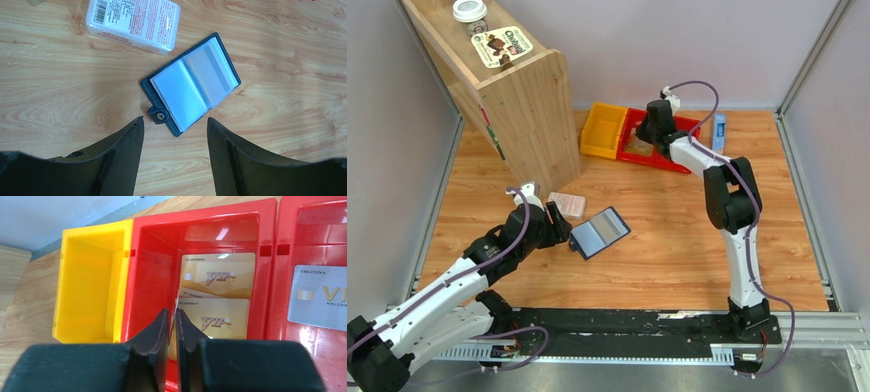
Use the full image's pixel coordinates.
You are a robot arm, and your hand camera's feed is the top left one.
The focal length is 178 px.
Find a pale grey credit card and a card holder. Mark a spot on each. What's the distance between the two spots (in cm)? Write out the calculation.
Pale grey credit card: at (213, 67), depth ≈ 29.0 cm
Card holder: at (192, 81), depth ≈ 27.5 cm
Difference across the image ≈ 4.4 cm
Depth difference = 29.0 − 27.5 = 1.5 cm
Total distance = √(difference across the image² + depth difference²) = √(4.4² + 1.5²) = 4.6 cm
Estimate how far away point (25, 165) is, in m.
0.035
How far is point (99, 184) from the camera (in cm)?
6.1
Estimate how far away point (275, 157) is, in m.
0.071
